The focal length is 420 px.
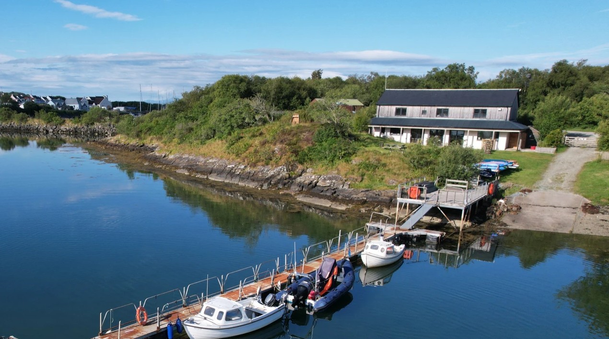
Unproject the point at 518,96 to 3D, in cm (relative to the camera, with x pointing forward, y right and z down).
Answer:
(6022, 3061, -1048)

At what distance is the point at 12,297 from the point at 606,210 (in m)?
42.2

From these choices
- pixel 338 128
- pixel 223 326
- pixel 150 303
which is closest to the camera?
pixel 223 326

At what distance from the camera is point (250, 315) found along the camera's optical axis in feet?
61.9

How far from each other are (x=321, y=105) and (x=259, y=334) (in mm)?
43199

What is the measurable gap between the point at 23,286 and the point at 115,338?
9586 mm

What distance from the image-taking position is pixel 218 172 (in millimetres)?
55219

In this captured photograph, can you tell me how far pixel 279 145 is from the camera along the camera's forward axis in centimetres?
5403

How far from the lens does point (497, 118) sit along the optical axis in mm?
56094

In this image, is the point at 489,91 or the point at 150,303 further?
the point at 489,91

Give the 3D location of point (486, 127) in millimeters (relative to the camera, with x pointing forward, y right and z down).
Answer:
(54312, 23520, -5485)

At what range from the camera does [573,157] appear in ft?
161

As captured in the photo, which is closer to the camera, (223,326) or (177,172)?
(223,326)

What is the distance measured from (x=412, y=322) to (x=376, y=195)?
21.8m

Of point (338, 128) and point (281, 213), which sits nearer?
point (281, 213)

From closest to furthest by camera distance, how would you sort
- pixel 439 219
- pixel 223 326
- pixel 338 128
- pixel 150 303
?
pixel 223 326 < pixel 150 303 < pixel 439 219 < pixel 338 128

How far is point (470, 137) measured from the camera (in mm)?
56344

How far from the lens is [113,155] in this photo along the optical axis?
74.7 meters

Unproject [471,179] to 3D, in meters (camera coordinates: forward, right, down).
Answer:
(38.88, 15.42, 0.91)

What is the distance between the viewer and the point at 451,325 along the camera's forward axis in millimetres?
20234

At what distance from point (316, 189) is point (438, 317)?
25555 millimetres

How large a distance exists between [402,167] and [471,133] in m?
17.8

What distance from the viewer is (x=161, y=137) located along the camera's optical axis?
3014 inches
